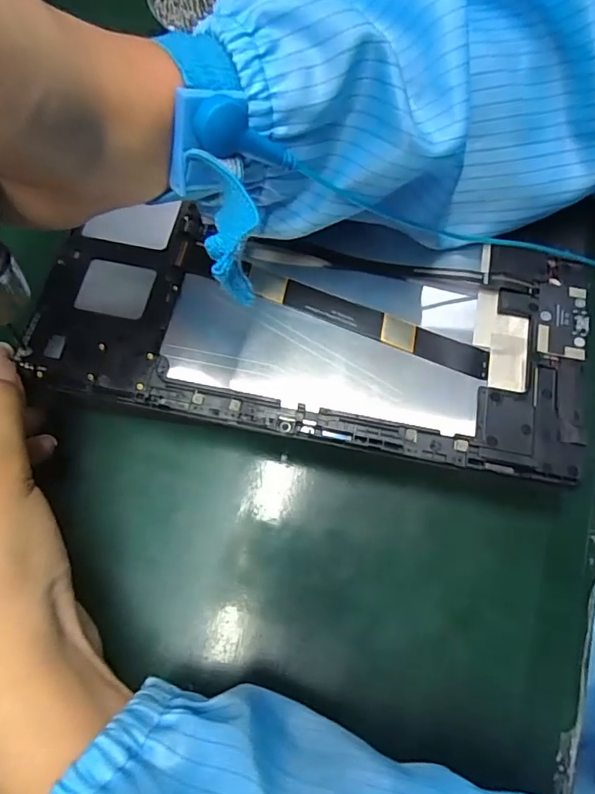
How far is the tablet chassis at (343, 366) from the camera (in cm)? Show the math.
Edge pixels: (45, 283), (582, 373)
Real span ≈ 24.3 cm
Span in the image = √((582 - 45)² + (373 - 283)²) = 544 px
Focal length ≈ 510 px
Depth = focal length · real span / span in the image = 510 · 24.3 / 544 = 22.8 cm
